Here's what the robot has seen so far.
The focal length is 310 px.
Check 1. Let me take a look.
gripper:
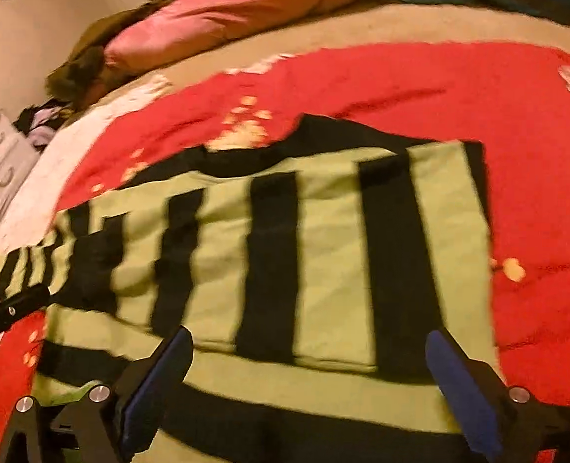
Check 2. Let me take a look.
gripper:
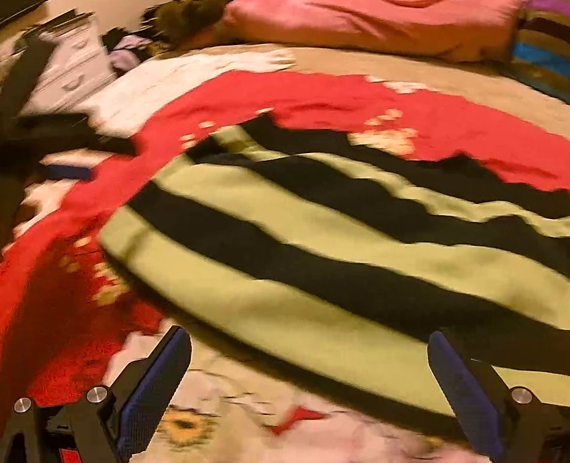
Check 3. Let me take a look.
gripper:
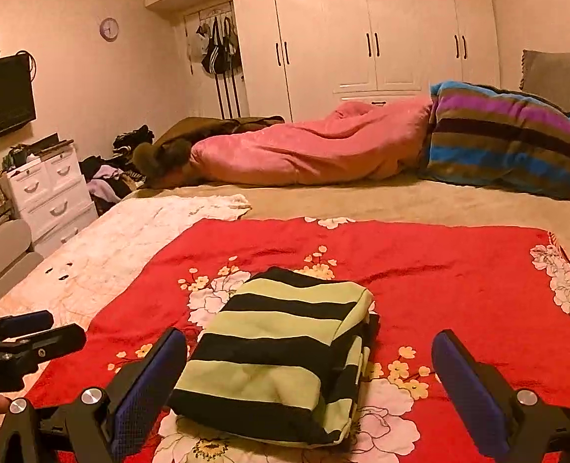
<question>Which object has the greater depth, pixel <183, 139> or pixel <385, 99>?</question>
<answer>pixel <385, 99></answer>
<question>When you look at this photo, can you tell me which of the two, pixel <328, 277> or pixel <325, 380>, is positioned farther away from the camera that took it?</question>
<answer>pixel <328, 277></answer>
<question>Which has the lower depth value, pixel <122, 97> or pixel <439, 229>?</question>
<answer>pixel <439, 229></answer>
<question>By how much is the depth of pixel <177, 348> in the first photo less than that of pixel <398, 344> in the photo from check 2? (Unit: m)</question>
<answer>0.062 m</answer>
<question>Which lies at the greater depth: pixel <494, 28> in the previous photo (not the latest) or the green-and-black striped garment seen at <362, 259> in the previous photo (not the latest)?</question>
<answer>pixel <494, 28> in the previous photo (not the latest)</answer>
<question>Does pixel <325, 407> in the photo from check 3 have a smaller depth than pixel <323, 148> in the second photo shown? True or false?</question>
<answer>true</answer>
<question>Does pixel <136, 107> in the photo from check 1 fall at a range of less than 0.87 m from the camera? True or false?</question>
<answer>true</answer>
